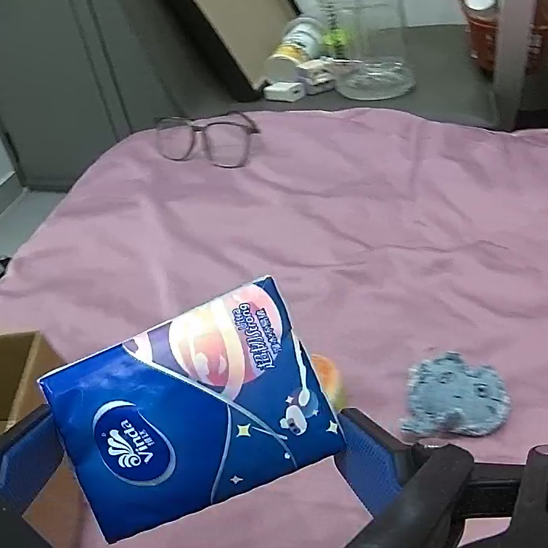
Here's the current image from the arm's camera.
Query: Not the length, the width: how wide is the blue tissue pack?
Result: About 4.5 centimetres
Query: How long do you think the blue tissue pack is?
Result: About 6.4 centimetres
